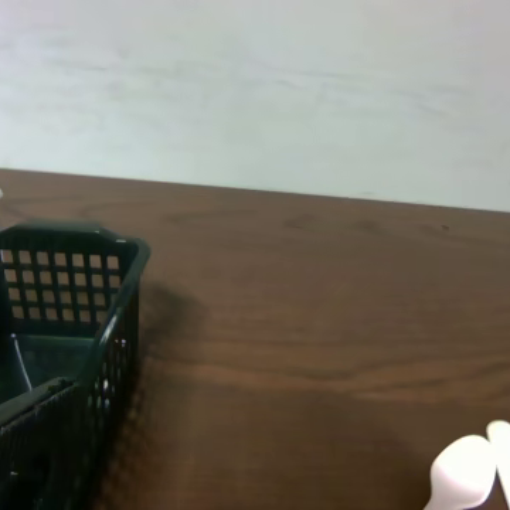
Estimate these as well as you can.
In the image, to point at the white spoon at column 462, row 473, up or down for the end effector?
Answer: Down.
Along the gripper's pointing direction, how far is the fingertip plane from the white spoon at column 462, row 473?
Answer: About 12.1 centimetres.
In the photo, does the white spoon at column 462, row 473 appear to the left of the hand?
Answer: No.
